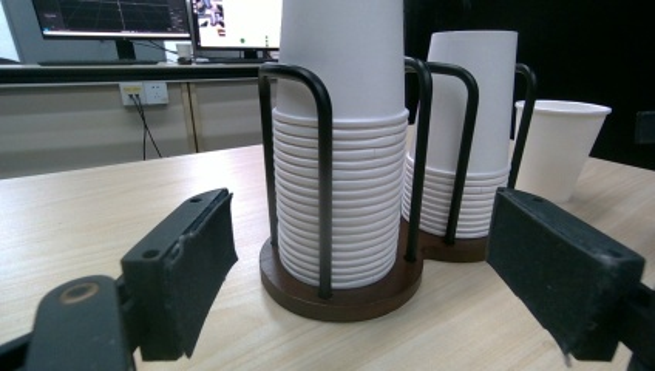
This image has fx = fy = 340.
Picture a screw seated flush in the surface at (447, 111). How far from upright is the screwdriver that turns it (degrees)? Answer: 86°
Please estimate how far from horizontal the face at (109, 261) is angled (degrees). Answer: 0°
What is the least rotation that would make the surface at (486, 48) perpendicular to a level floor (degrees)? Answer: 4°
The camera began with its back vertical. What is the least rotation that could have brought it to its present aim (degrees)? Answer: 22°
